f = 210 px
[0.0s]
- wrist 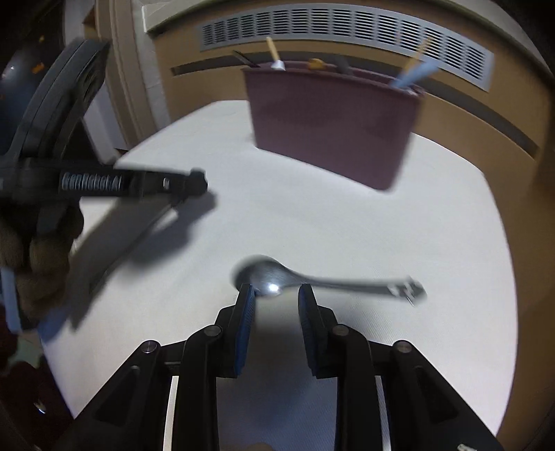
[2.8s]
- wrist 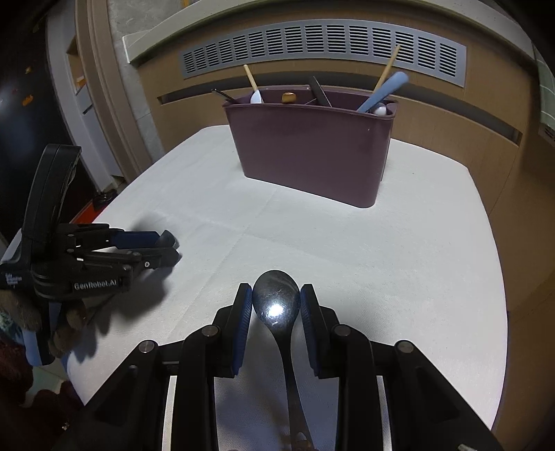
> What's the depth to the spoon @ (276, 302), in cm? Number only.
12.2
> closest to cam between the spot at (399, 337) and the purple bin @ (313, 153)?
spot at (399, 337)
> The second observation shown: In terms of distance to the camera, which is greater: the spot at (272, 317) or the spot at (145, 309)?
spot at (145, 309)
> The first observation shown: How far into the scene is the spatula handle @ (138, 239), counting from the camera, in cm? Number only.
16.8
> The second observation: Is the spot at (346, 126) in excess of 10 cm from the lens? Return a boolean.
true
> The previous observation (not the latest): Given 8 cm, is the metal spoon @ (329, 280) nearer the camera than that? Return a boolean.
false
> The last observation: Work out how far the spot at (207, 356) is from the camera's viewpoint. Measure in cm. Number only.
6.5
